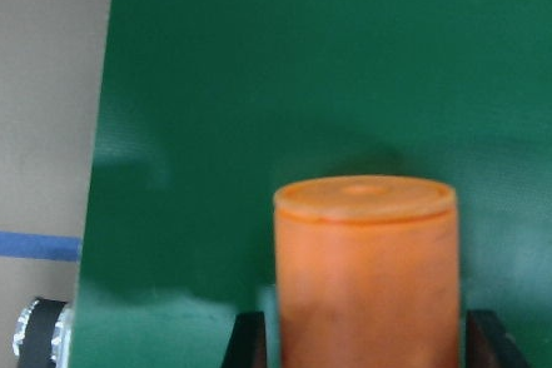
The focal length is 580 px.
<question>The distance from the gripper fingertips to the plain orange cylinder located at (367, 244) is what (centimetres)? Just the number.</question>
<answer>4.3</answer>
